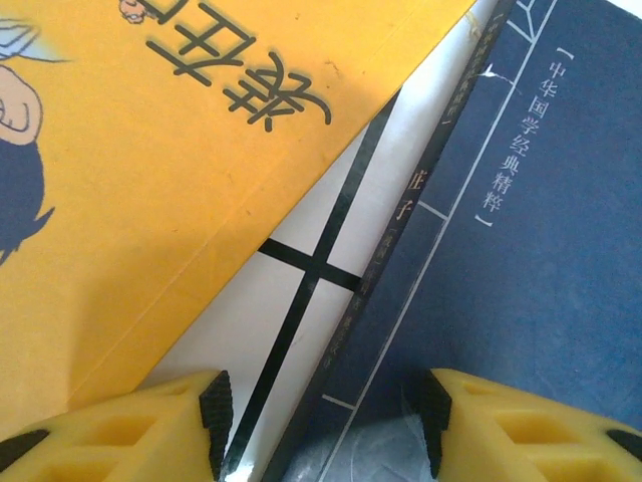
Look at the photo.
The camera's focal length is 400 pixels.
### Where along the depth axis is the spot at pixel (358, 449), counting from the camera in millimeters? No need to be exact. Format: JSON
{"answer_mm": 94}

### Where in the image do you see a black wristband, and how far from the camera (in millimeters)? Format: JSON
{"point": null, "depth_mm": null}

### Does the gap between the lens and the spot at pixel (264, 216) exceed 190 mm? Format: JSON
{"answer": false}

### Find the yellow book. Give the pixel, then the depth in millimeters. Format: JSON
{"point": [150, 181], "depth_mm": 76}

